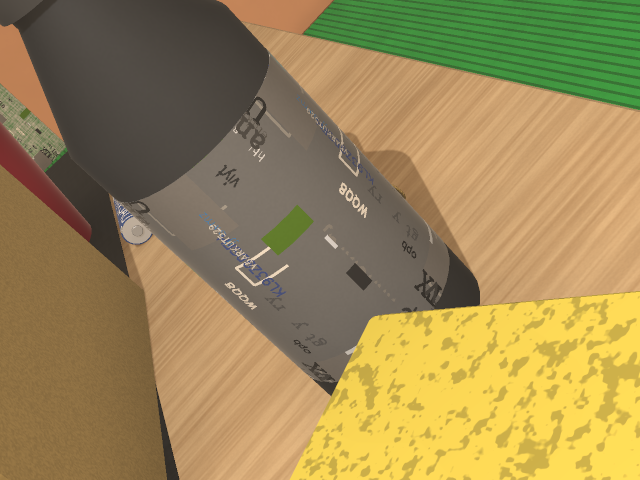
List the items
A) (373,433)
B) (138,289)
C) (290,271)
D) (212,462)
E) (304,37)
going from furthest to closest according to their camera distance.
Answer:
1. (304,37)
2. (138,289)
3. (212,462)
4. (290,271)
5. (373,433)

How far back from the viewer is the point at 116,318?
432 millimetres

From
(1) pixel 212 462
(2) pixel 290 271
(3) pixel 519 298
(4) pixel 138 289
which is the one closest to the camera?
(2) pixel 290 271

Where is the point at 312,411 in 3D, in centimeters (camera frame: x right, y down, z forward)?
(-0.2, 5.0, 34.4)

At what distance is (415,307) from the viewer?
307mm

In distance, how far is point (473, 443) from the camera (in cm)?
23.4

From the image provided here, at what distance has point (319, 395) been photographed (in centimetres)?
34.7

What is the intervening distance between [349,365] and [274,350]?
10.2 centimetres

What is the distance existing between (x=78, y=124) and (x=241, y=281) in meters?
0.057

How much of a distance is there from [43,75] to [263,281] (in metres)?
0.073

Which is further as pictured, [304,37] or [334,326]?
[304,37]

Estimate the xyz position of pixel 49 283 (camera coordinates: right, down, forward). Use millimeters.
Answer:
(-93, 15, 403)

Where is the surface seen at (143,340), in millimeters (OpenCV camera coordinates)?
(-66, 38, 439)

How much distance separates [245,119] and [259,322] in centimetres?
6.0

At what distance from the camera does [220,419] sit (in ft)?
1.229

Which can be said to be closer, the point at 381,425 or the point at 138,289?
the point at 381,425

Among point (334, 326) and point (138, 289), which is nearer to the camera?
point (334, 326)

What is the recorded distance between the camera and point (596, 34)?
182.1 centimetres

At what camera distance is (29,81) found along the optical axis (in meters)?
2.452

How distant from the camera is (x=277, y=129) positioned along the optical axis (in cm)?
28.1

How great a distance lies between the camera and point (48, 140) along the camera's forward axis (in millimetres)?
3306

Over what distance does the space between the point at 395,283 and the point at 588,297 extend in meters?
0.072

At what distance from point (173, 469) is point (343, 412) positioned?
0.391ft
